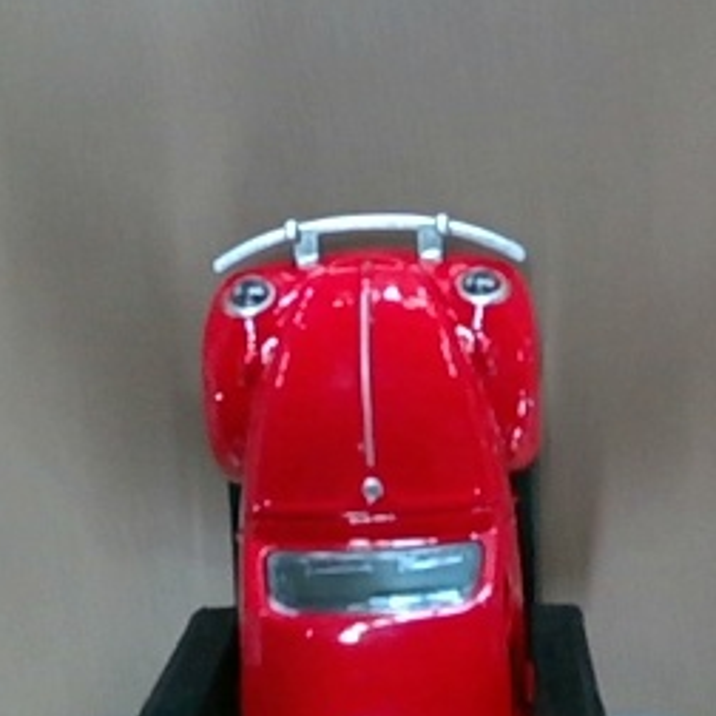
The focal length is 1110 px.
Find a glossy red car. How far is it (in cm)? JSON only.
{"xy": [370, 373], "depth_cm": 14.1}
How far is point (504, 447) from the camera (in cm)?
15.1
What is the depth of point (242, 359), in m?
0.15
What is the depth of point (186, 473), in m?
0.16
